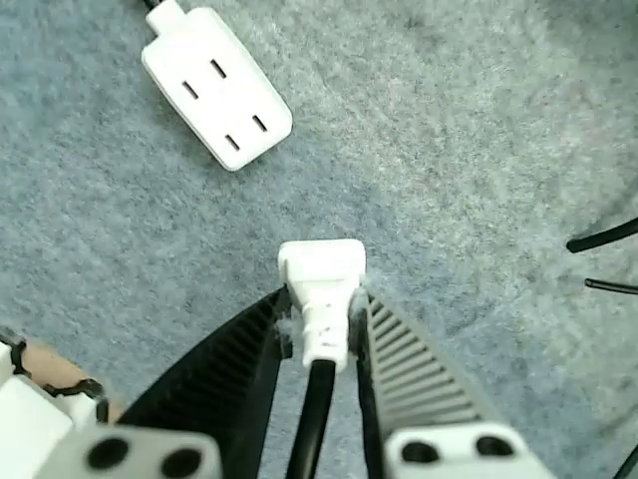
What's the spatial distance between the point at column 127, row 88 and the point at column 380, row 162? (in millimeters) They're about 100 millimeters apart.
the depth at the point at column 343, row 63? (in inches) 6.3 inches or so.
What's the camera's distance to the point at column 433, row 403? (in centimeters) 8.6 centimeters.
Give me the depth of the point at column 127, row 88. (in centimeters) Roughly 17.0 centimeters.
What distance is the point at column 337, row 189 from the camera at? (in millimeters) The point at column 337, row 189 sits about 183 millimeters away.
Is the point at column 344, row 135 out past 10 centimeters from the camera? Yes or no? Yes.
